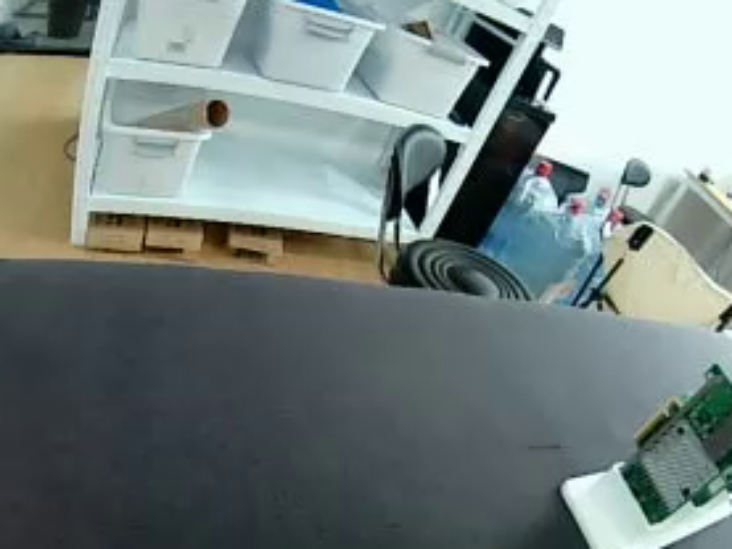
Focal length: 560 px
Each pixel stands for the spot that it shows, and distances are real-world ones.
Q: how far apart the point at (675, 481) and the point at (223, 209)
Tell me briefly.
A: About 1.50 m.
Q: how far apart the point at (566, 162) and the point at (1, 199)
Tell me briefly.
A: About 2.46 m.
Q: how far apart the point at (722, 120) and the point at (598, 48)
Tell me briefly.
A: About 1.02 m.
Q: Report the depth value at the point at (347, 283). Answer in a sentence.
A: The camera is 0.49 m from the point at (347, 283).
Q: How far back from the lens is the point at (1, 199)? Tell me briefly.
A: Roughly 1.52 m.
